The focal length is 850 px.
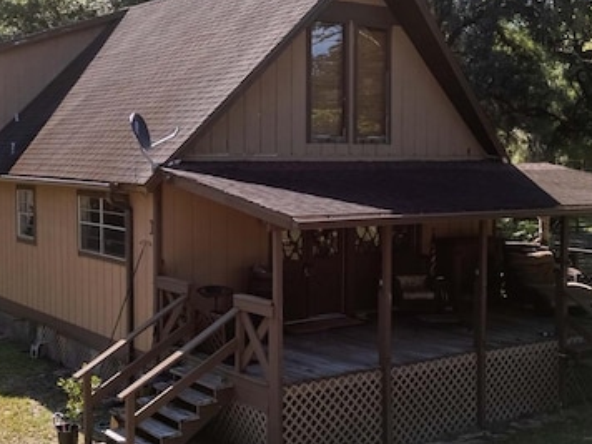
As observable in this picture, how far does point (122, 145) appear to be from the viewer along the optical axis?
12.2 meters

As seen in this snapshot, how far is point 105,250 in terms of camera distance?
12260 millimetres

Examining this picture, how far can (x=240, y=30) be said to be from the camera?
12667 mm

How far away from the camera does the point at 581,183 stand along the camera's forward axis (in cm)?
1340

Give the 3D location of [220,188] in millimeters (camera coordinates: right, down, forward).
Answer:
(-832, -365, 9447)

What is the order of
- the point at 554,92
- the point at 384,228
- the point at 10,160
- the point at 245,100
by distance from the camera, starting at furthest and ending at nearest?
the point at 554,92
the point at 10,160
the point at 245,100
the point at 384,228

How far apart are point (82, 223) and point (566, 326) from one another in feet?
23.8

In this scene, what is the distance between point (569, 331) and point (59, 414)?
23.3 feet

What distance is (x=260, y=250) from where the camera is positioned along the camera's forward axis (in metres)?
11.8

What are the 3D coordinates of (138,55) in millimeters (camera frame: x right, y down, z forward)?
(-2752, -2912, 15131)

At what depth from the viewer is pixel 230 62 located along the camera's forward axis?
11.9 metres

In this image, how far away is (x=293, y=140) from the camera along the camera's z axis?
473 inches

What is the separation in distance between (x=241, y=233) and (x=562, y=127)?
676 inches

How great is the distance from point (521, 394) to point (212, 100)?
18.9ft

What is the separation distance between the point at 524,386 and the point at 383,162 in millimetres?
3871

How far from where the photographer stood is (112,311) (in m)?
12.1

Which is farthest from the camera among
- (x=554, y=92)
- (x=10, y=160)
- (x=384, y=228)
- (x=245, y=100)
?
(x=554, y=92)

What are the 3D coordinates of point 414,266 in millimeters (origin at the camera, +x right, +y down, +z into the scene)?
(1966, 743, 14030)

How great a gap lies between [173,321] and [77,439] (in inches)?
69.5

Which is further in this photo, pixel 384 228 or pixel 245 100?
pixel 245 100

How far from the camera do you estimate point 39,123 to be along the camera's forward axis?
15.8m

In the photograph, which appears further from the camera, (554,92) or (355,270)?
(554,92)

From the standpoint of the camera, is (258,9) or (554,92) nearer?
(258,9)
